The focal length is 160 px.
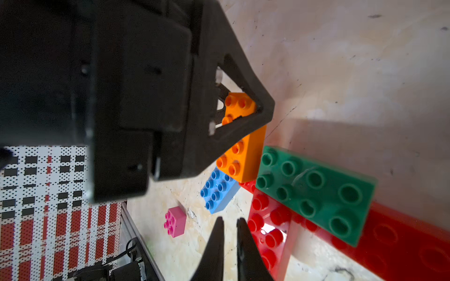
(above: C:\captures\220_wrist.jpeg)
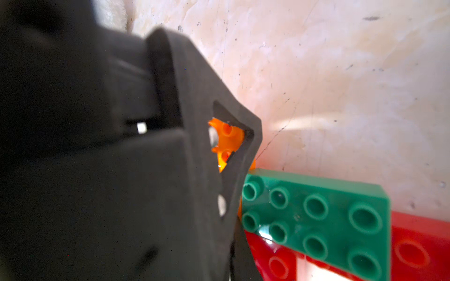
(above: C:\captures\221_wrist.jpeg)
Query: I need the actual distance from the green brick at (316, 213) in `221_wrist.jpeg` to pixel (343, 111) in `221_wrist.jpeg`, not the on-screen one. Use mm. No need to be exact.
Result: 60
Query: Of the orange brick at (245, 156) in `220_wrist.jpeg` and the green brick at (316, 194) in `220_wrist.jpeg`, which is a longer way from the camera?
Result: orange brick
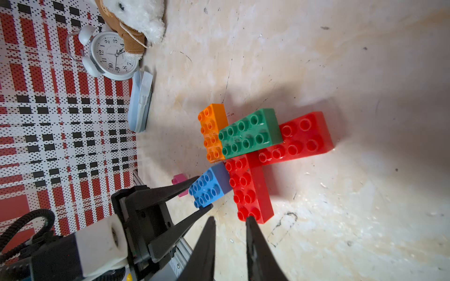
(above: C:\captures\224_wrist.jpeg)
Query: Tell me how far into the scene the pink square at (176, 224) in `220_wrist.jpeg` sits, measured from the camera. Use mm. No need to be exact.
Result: 255
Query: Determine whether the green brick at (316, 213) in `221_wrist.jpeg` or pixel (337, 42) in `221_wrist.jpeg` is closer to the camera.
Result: green brick at (316, 213) in `221_wrist.jpeg`
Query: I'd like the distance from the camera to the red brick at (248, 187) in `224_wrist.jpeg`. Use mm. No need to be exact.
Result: 157
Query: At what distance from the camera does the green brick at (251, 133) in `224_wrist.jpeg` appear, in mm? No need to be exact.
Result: 146
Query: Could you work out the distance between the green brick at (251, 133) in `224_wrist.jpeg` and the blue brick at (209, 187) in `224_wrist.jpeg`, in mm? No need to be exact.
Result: 78
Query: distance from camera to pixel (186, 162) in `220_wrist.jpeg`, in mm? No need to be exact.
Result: 60
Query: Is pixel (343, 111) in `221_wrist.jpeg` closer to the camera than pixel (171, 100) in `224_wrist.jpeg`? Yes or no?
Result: yes
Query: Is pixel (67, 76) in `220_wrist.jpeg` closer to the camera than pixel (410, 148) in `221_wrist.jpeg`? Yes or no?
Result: yes
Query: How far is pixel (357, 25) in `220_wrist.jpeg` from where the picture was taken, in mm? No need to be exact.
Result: 112
